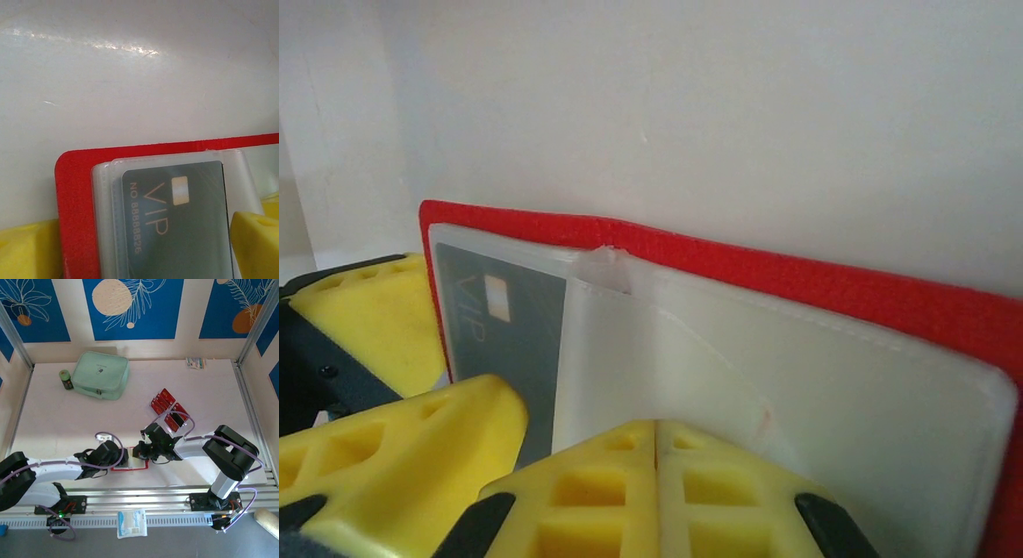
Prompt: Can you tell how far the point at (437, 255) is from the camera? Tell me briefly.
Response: Approximately 12.4 centimetres.

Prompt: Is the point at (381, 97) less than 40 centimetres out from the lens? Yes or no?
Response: yes

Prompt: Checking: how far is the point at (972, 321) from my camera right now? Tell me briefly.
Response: Looks like 5.3 centimetres.

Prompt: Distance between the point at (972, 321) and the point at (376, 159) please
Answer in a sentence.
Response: I'd say 26.0 centimetres.

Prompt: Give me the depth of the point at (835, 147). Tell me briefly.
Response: Depth: 6.3 centimetres.

